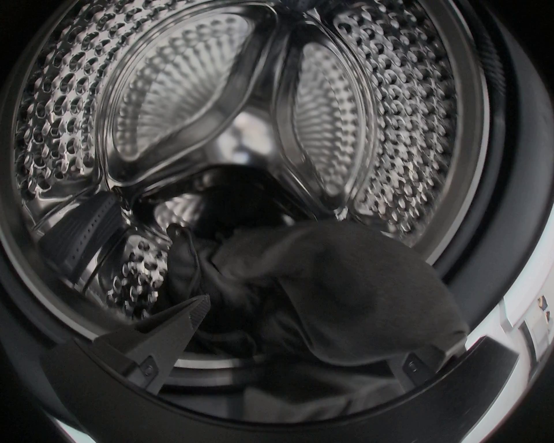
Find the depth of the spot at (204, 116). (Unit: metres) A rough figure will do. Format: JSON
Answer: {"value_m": 0.15}
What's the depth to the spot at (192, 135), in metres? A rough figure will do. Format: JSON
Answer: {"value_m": 0.16}
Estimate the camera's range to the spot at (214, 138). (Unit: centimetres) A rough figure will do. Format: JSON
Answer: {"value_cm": 17}
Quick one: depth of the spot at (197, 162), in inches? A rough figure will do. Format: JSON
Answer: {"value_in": 7}
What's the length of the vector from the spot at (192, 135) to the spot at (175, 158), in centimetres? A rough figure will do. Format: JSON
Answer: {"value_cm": 4}
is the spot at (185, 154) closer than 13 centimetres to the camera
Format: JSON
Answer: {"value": false}
